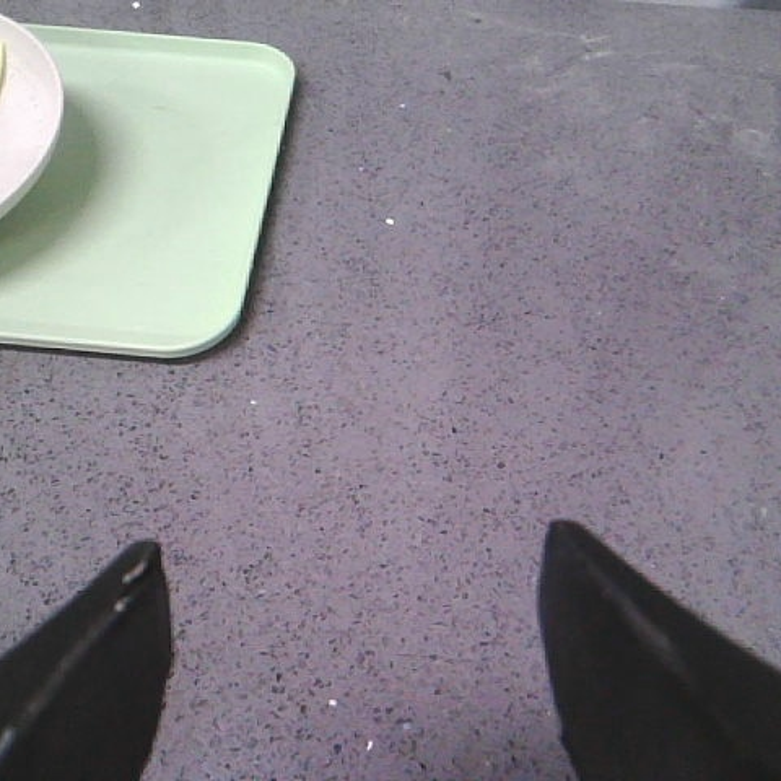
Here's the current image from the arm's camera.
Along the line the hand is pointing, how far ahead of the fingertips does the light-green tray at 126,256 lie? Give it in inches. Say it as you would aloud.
Thirteen inches
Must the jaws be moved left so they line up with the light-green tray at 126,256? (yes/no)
Yes
